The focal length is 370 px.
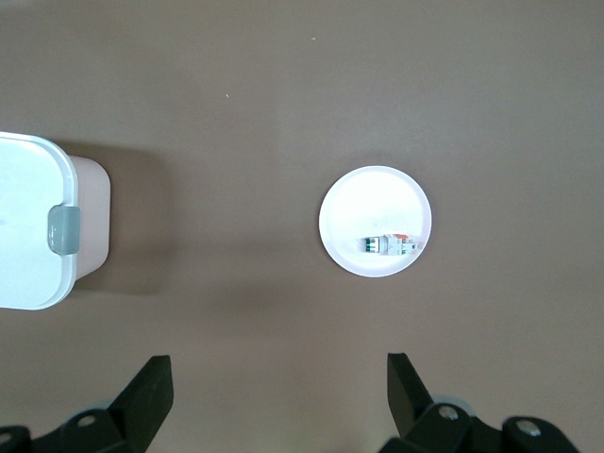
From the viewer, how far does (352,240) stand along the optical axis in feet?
2.022

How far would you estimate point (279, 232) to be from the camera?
0.625 m

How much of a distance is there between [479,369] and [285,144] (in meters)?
0.521

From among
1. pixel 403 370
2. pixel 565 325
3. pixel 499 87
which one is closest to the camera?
pixel 403 370

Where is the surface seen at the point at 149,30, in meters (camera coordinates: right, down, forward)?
(-0.252, -0.323, 0.591)

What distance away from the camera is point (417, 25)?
57.6cm

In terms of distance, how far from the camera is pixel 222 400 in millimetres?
668

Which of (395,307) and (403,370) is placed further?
(395,307)

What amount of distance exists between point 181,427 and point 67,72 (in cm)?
65.8

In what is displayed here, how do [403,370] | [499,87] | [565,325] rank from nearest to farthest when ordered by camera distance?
[403,370] < [499,87] < [565,325]

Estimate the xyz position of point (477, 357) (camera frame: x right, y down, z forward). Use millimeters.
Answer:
(306, 229, 641)

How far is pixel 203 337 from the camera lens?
654mm

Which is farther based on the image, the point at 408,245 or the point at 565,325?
the point at 565,325

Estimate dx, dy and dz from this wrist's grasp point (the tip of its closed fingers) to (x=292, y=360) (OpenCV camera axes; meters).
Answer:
(-0.011, 0.177, 0.489)

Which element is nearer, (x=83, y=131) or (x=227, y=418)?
(x=83, y=131)

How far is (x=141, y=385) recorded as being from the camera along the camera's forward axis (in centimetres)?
12.4

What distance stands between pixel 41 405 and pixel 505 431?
33.39 inches

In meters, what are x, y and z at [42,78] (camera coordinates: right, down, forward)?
(-0.437, -0.250, 0.606)

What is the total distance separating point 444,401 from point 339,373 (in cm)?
19.8

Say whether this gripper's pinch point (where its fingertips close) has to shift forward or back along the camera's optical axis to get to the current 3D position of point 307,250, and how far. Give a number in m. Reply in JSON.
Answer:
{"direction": "forward", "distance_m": 0.464}

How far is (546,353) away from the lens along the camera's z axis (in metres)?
0.636

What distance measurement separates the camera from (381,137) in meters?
0.600

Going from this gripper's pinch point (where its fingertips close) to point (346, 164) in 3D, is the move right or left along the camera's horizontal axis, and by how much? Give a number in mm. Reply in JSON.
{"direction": "right", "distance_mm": 82}

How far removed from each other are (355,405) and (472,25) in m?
0.673

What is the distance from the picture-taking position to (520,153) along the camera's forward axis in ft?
1.954

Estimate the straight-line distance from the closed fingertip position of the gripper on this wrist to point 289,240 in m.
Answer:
0.465

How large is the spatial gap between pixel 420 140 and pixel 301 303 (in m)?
0.341
